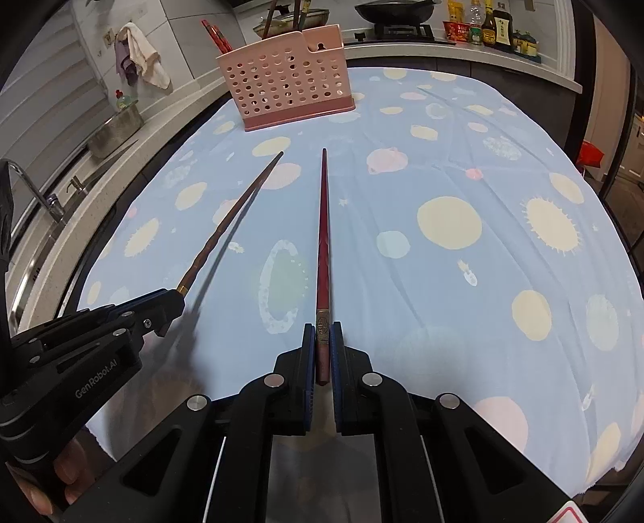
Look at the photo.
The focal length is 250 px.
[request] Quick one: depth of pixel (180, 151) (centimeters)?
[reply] 38.9 centimeters
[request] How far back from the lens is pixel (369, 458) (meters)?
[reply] 0.097 meters
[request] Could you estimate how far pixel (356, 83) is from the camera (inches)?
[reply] 15.7 inches
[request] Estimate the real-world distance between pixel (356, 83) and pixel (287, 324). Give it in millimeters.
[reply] 488 millimeters
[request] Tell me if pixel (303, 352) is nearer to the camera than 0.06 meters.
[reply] no
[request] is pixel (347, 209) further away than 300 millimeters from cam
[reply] no
